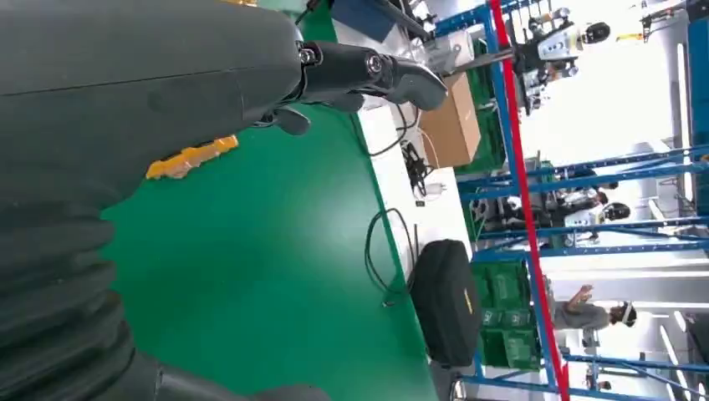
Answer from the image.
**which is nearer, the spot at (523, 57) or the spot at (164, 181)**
spot at (164, 181)

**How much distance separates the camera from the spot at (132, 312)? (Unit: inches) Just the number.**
12.5

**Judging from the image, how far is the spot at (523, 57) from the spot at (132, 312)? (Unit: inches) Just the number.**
141.4

